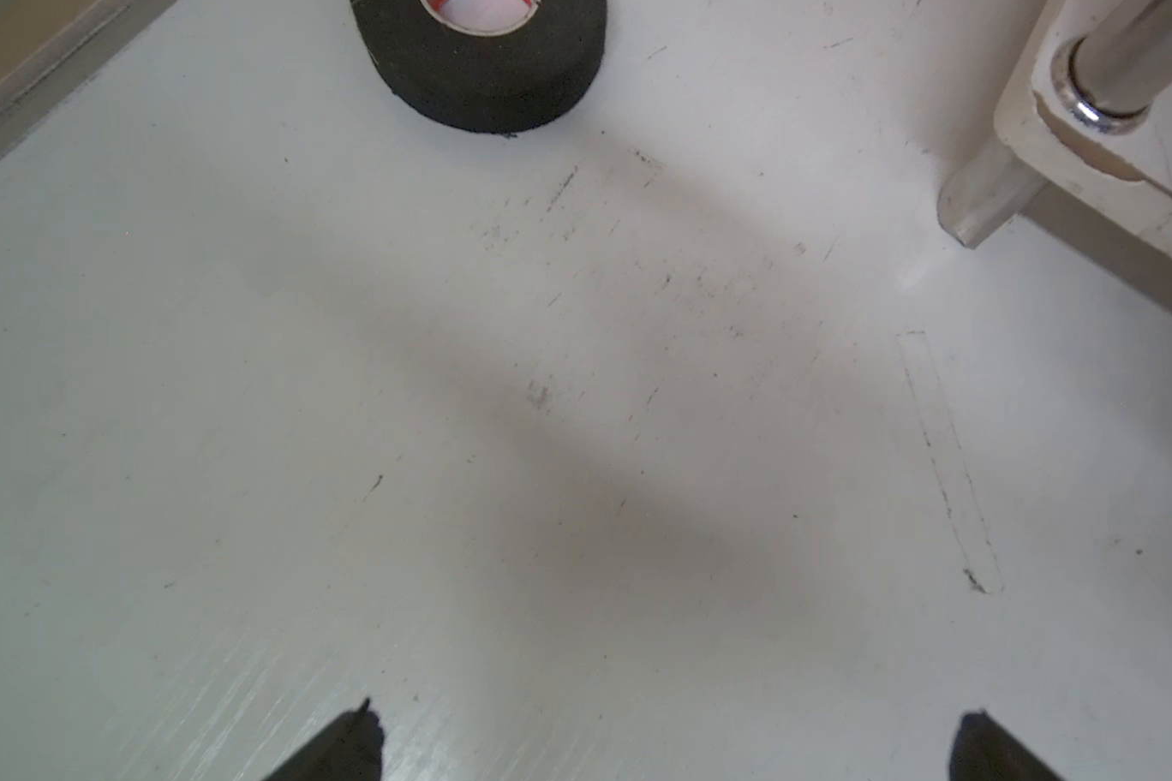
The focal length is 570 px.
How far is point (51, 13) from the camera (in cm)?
23.6
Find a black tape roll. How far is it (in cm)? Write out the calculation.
Pixel: (488, 85)
Endpoints: (356, 20), (605, 20)
Size in pixels = 605 - 356 = 249 px
Real size ≈ 8.4 cm
Depth = focal length * real size / size in pixels = 570 * 8.4 / 249 = 19.2 cm
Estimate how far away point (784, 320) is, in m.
0.208
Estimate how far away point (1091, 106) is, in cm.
16.1
